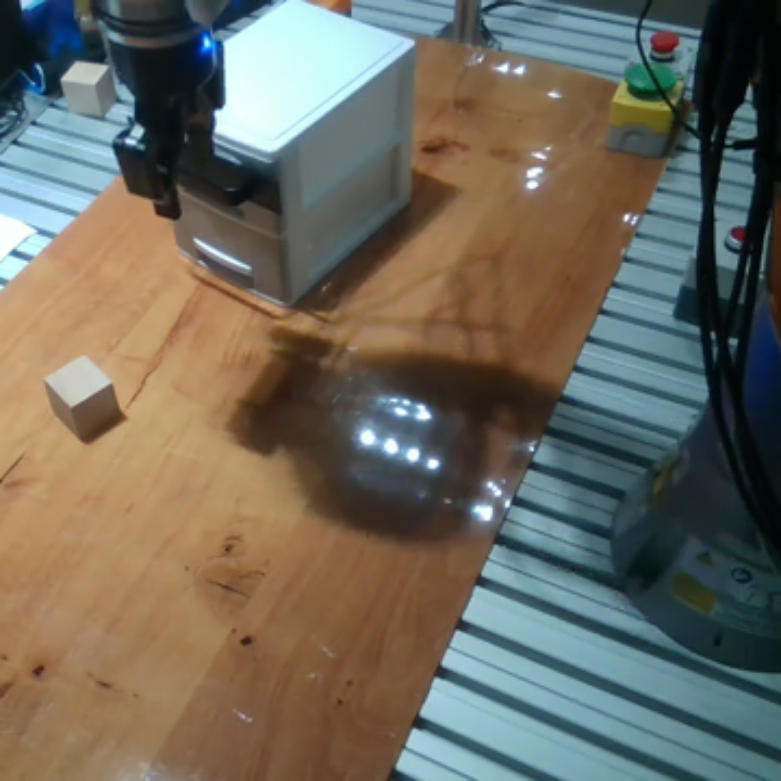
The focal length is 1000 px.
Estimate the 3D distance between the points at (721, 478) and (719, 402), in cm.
5.3
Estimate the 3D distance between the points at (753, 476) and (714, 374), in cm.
8.1
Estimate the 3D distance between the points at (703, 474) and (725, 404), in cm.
5.1
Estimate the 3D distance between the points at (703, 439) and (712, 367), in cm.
5.4
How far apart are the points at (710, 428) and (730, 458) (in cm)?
2.7
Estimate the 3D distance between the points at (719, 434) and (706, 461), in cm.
2.1
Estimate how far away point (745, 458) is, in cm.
67.3
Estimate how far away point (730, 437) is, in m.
0.683
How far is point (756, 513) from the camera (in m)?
0.675
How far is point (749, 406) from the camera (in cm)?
67.8
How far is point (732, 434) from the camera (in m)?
0.682
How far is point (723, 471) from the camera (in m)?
0.685
